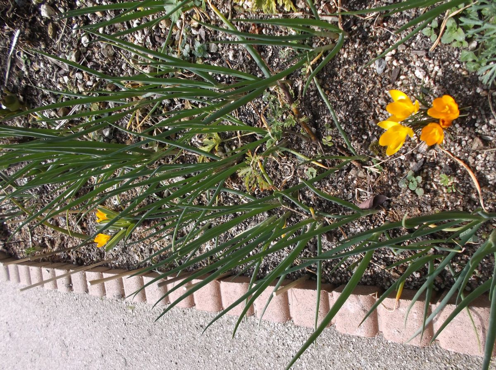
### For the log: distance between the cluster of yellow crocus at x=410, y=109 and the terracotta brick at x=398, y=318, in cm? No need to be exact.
About 35 cm

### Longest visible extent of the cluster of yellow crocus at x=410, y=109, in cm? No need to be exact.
About 11 cm

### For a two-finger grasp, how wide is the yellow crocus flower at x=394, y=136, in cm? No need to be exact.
About 4 cm

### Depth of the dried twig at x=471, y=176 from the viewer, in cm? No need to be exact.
About 64 cm

